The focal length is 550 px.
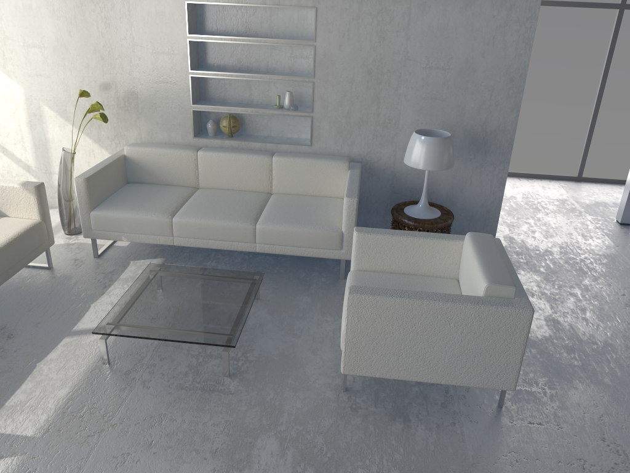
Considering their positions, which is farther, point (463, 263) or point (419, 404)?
point (463, 263)

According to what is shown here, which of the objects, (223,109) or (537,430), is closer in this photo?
(537,430)

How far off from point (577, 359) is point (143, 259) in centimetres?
284

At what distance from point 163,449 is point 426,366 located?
1.20m

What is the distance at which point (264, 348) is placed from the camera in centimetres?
297

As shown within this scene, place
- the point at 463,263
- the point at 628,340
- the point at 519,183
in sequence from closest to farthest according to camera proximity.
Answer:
the point at 463,263 → the point at 628,340 → the point at 519,183

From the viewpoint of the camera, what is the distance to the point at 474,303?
234cm

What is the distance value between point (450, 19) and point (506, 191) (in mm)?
2278

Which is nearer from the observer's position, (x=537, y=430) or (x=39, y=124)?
(x=537, y=430)

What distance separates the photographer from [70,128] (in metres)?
4.35

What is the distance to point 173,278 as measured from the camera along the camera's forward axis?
3253 millimetres

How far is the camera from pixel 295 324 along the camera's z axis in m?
3.20

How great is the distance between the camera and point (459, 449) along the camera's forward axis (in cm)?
237

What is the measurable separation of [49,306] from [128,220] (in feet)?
2.44

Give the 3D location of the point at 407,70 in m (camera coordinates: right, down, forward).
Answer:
(0.66, -1.18, 3.89)

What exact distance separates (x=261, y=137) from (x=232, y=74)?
55 centimetres

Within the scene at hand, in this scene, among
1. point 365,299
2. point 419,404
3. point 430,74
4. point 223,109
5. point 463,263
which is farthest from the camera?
point 223,109

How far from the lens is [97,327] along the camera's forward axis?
109 inches

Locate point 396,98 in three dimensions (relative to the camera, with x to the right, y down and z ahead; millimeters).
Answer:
(595, -1007, 3980)

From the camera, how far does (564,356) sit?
3.01 metres

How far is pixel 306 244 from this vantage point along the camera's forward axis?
360 cm

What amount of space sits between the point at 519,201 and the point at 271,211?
271cm

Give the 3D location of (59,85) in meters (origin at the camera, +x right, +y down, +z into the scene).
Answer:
(-1.97, -1.16, 4.21)
